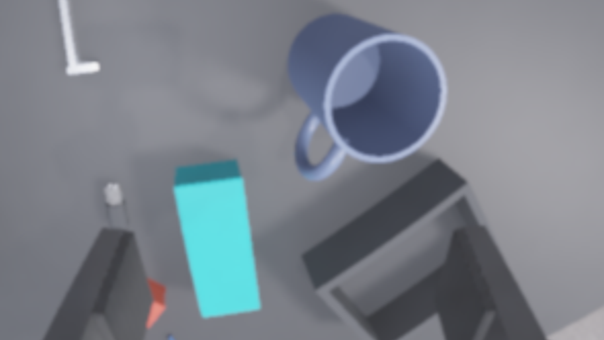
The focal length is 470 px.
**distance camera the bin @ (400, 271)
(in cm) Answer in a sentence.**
Seen from the camera, the bin @ (400, 271) lies at a depth of 45.9 centimeters.

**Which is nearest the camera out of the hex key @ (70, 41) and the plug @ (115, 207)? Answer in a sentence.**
Between the plug @ (115, 207) and the hex key @ (70, 41), the nearer to the camera turns out to be the hex key.

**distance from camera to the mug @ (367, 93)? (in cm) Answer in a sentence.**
The estimated depth of the mug @ (367, 93) from the camera is 36.5 centimeters.

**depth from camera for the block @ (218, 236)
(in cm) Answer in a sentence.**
In this image, the depth of the block @ (218, 236) is roughly 35.5 centimeters.

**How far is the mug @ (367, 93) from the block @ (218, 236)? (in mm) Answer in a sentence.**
The distance of the mug @ (367, 93) from the block @ (218, 236) is about 161 millimeters.

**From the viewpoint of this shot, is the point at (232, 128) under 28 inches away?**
yes

